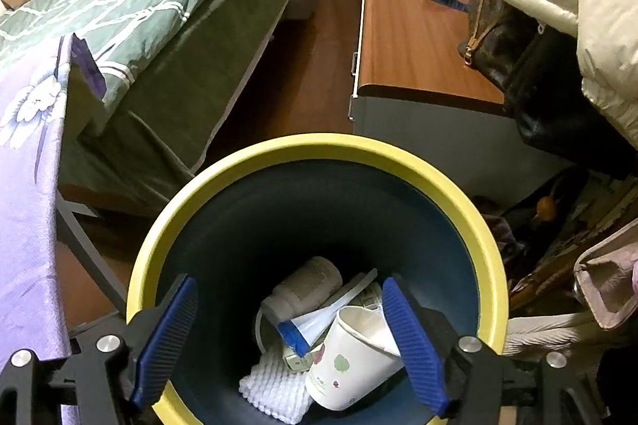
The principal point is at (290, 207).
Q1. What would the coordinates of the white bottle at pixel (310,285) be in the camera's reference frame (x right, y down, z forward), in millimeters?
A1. (23, 89, 322)

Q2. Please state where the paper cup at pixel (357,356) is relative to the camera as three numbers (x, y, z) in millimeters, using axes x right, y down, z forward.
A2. (55, 126, 232)

